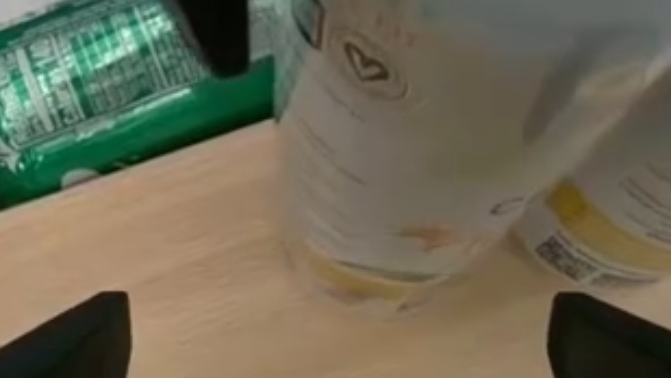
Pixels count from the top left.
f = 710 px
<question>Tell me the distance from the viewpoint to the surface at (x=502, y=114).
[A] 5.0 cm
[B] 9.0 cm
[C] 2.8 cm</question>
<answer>[B]</answer>
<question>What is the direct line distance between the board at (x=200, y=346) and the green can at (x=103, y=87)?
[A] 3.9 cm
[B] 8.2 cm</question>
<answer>[B]</answer>
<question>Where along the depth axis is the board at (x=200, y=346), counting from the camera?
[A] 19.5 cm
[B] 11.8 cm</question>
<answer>[A]</answer>
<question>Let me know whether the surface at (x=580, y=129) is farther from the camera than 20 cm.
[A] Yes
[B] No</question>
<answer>[B]</answer>
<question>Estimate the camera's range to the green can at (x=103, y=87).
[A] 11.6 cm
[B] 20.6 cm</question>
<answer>[B]</answer>
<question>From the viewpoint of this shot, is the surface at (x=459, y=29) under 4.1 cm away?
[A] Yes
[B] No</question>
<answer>[B]</answer>
